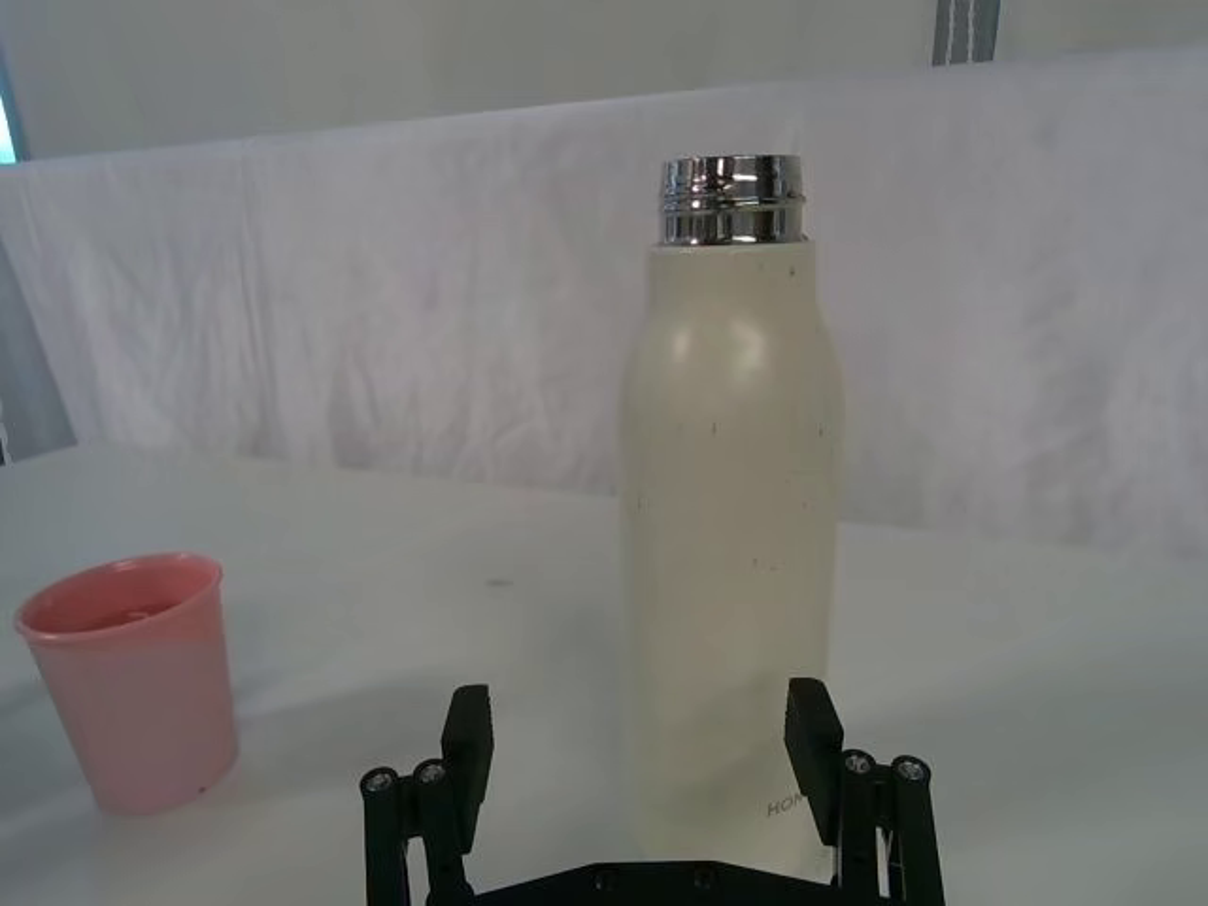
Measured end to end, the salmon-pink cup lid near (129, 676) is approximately 0.10m.
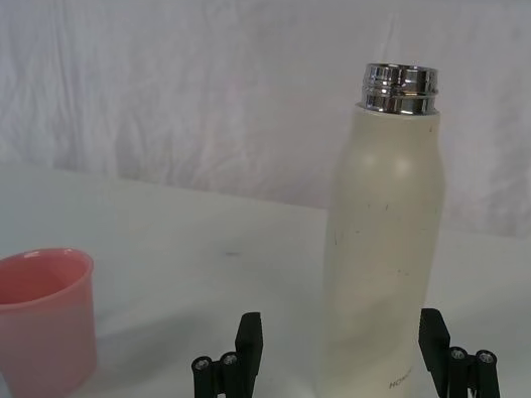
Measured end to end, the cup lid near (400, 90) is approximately 0.04m.
